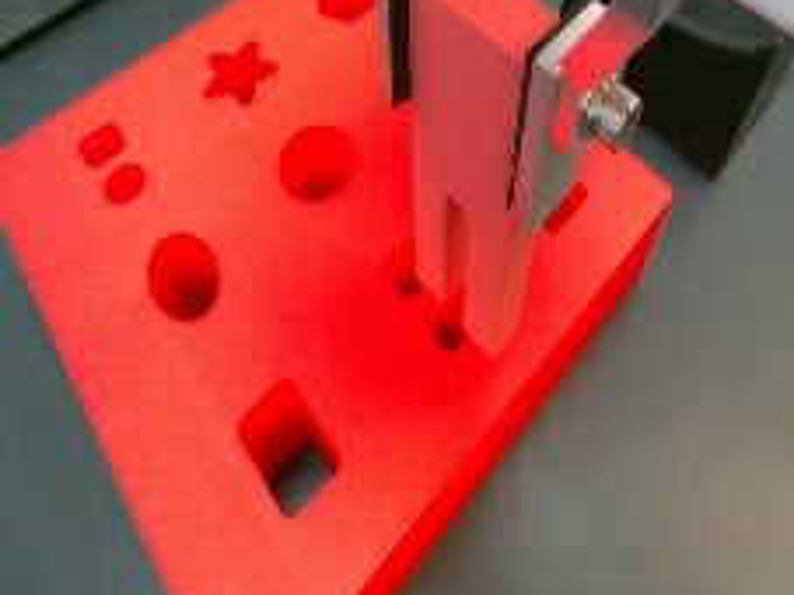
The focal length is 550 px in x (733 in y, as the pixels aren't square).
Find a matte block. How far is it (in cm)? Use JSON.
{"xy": [253, 309], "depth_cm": 21.8}
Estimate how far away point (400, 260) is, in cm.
23.8
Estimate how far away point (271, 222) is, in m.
0.237
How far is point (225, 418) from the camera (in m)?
0.198
